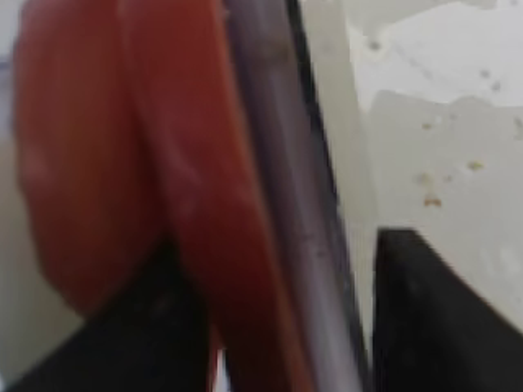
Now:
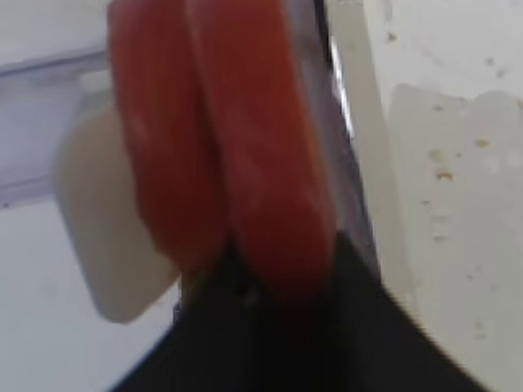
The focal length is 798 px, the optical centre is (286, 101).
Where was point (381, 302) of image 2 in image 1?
on the gripper
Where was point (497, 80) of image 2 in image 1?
[492, 93]
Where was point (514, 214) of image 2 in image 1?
[509, 247]
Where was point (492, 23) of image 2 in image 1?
[490, 29]
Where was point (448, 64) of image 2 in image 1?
[438, 75]
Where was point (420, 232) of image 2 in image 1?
hidden
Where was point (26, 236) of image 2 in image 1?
out of view
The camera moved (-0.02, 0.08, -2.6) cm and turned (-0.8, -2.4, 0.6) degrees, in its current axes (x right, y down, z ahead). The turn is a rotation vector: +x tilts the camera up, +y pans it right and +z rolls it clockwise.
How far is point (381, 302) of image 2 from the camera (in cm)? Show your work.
Match in image 1: it moves with the camera, so can't triangulate
Depth by eye ~ 9.3 cm
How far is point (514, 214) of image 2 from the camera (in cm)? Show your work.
Match in image 1: (509, 247)
Lens distortion: small
Corrected for the turn = (509, 247) rotated by (0.8, 2.4, -0.6) degrees = (546, 235)
Shift in x = 546 - 514 = 32 px
Pixels from centre = 546 - 286 = 260 px
Depth = (focal length * move right - pixels from centre * move ahead) / shift = (798 * (-0.02) - 260 * (-2.6)) / 32 = (-15.96 - (-676)) / 32 = 660.04 / 32 = 20.6 cm
